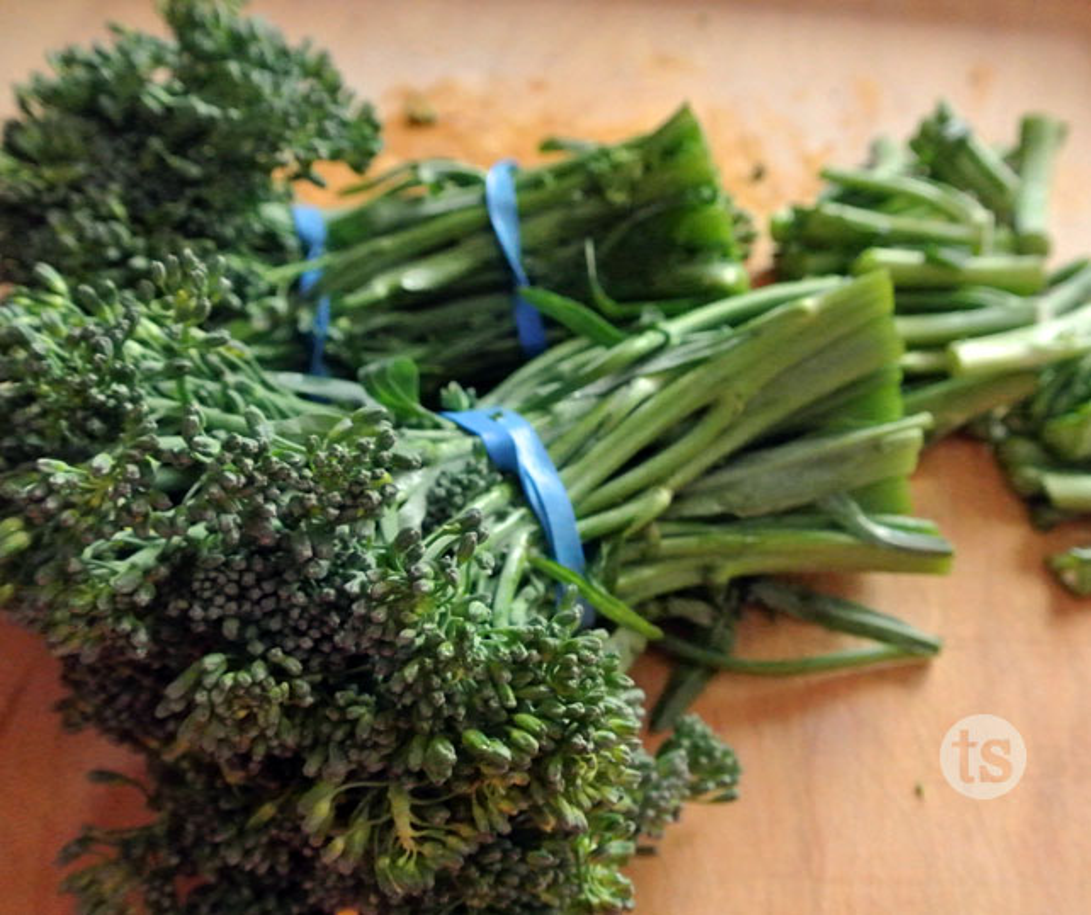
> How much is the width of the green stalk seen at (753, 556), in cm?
1.1 cm.
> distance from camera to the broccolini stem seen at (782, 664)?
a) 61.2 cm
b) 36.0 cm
b)
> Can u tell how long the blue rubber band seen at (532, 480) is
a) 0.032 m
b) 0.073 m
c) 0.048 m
c)
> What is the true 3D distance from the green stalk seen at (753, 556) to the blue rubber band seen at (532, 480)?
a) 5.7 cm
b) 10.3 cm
a)
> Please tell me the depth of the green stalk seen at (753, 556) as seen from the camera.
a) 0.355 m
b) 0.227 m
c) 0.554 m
a)
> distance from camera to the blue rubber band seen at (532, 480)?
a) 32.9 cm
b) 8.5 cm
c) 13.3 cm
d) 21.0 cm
a)
